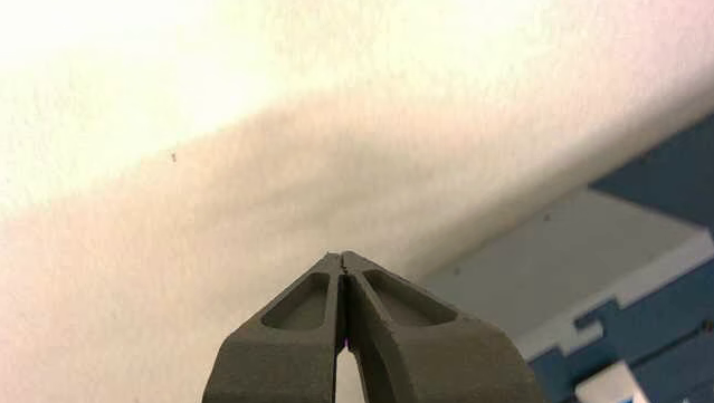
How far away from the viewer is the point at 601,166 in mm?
259

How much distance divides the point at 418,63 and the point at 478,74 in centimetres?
3.1

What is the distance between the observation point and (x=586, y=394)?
0.184 m

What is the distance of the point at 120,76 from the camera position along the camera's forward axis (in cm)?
22.5

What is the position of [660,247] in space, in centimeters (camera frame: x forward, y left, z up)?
(18.3, -10.7, -1.6)

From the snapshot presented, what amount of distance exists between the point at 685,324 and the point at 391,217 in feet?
0.413

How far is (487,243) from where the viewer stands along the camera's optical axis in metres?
0.257

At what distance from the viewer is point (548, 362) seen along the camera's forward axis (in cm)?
18.3

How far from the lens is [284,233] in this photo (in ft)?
0.821

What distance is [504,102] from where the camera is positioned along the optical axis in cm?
24.7

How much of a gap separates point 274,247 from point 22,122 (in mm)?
142

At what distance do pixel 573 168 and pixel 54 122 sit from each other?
26.4cm

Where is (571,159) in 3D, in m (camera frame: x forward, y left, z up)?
(0.257, -0.108, 0.022)

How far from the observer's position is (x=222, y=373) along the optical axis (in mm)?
64

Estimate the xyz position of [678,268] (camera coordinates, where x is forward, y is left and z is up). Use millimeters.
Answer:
(180, -111, -23)

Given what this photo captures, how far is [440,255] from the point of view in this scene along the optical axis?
26.1 cm

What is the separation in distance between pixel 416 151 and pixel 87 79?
16.7cm

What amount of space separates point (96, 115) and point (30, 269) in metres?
0.092
